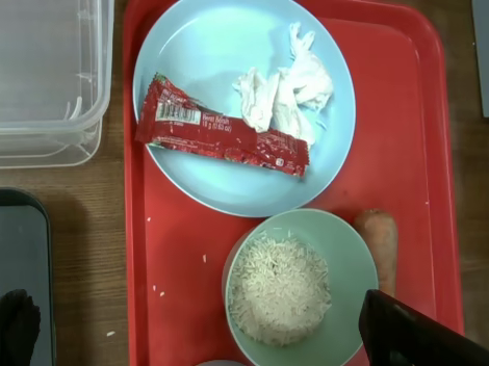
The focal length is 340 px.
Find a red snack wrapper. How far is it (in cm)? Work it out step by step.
Pixel: (220, 129)
Opposite edges: (143, 106), (309, 161)
Span in pixels = sqrt((309 - 143)**2 + (161 - 106)**2) = 175 px
Actual span ~ 13.3 cm
Distance = focal length * actual span / span in pixels = 340 * 13.3 / 175 = 25.8 cm
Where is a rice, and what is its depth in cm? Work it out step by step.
Pixel: (281, 289)
Opposite edges: (259, 340), (300, 244)
Span in pixels = sqrt((300 - 259)**2 + (340 - 244)**2) = 104 px
Actual span ~ 8.3 cm
Distance = focal length * actual span / span in pixels = 340 * 8.3 / 104 = 27.1 cm
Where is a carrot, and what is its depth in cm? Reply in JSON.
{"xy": [378, 244], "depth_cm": 27.0}
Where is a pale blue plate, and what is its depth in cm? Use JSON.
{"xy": [209, 177], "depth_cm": 26.6}
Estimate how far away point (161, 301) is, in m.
0.26
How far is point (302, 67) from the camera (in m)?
0.27
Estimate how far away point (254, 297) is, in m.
0.26
